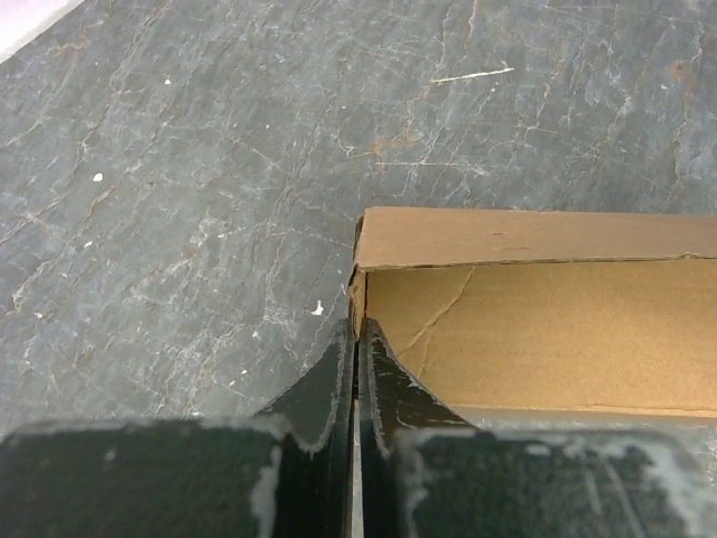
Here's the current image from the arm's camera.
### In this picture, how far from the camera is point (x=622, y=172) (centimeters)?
36.5

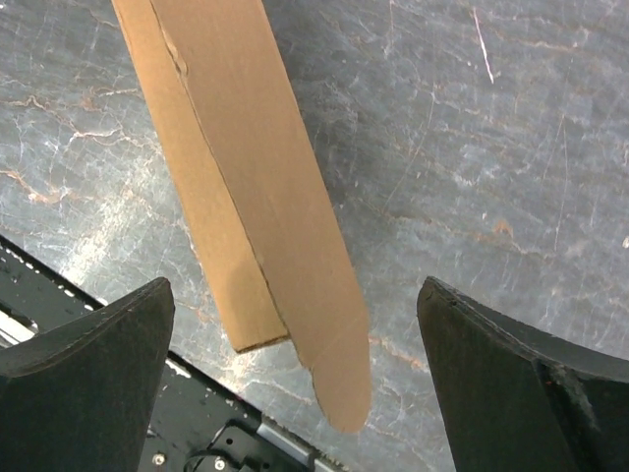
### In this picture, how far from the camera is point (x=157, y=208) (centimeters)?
36.7

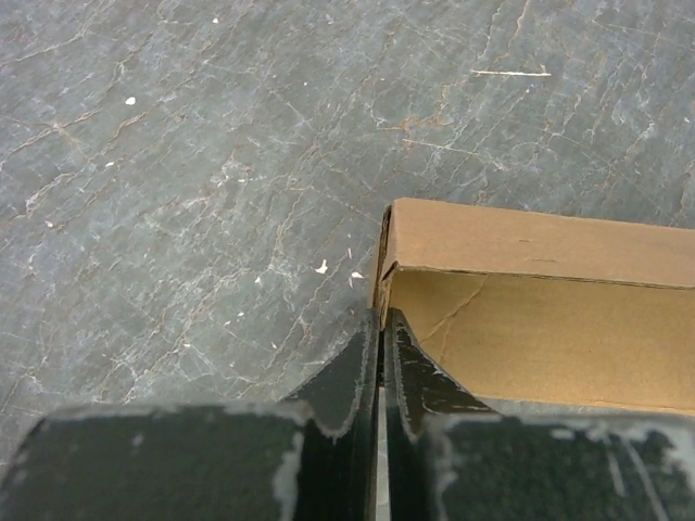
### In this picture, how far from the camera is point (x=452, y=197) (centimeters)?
35.6

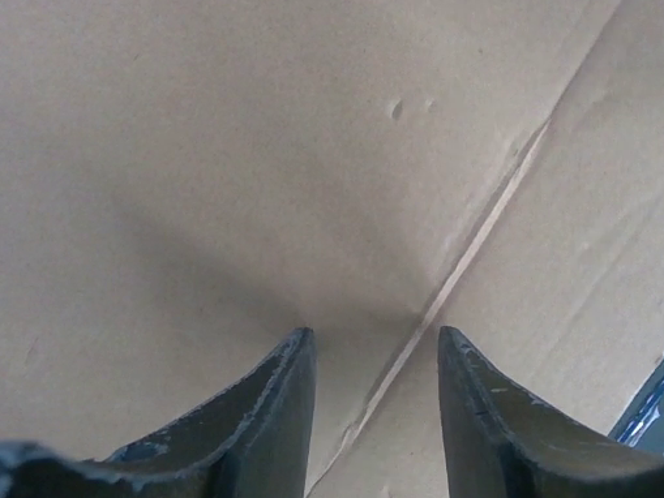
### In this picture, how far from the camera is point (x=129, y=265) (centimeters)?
14.4

